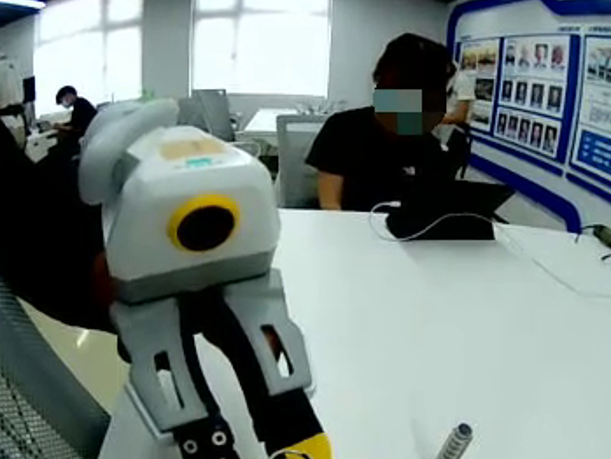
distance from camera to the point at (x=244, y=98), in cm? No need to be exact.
451 centimetres.
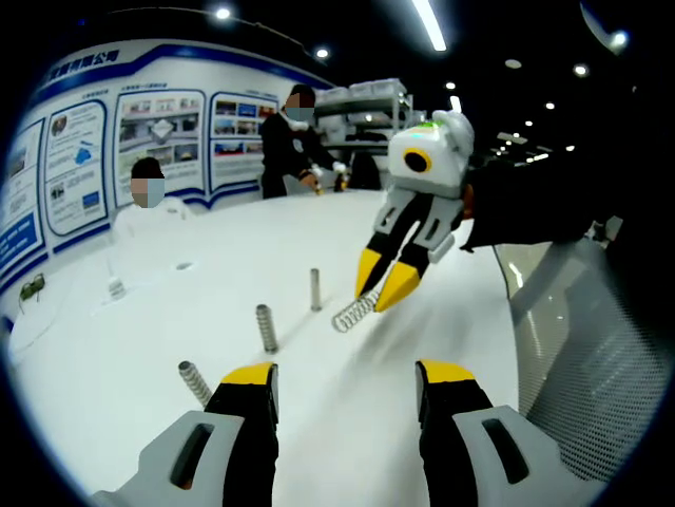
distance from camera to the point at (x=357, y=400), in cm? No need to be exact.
17 centimetres.
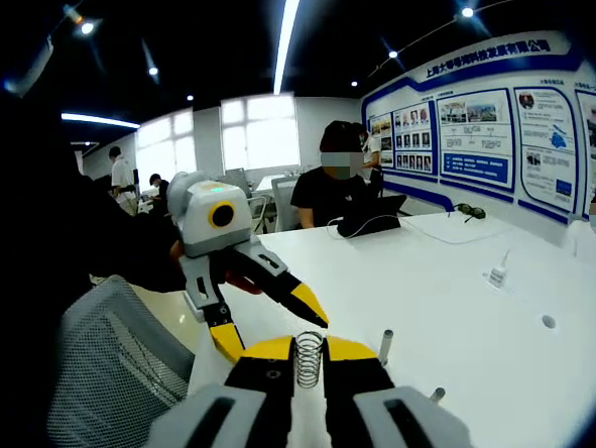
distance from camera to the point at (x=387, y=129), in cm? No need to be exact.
344 centimetres.
